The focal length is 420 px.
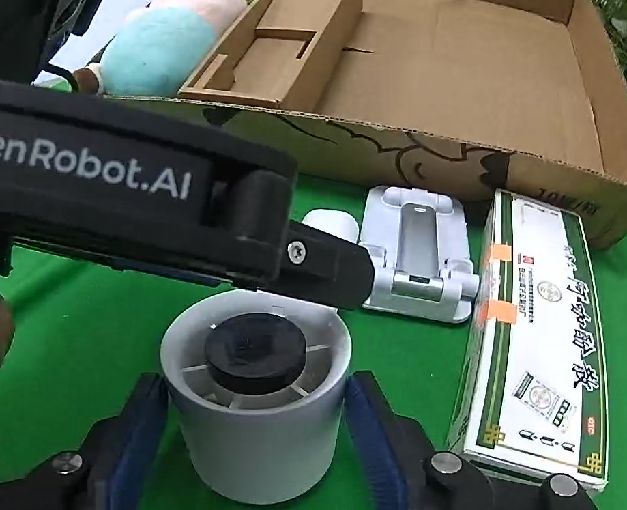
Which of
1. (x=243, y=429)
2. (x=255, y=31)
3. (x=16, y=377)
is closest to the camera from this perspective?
(x=243, y=429)

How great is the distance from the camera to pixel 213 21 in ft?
0.84

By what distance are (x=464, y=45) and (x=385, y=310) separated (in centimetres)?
29.5

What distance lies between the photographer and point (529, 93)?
1.015 ft

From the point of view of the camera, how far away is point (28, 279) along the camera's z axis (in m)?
0.20

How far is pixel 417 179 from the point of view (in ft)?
0.73

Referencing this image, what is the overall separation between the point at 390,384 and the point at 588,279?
108 mm

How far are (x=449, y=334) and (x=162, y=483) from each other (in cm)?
14.0

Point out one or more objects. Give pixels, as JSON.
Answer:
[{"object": "white handheld fan", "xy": [256, 405]}]

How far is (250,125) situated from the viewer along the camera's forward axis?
219mm

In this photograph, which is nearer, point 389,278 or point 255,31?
point 389,278

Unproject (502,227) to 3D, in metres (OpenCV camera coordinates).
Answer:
(0.092, -0.014, 0.191)

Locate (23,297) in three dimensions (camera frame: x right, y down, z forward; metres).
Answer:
(-0.157, 0.022, 0.192)

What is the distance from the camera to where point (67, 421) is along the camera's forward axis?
0.494ft

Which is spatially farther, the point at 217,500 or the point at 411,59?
the point at 411,59

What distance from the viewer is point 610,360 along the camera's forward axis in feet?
0.57

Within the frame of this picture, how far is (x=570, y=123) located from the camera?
290 millimetres

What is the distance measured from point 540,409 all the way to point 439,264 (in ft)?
0.28
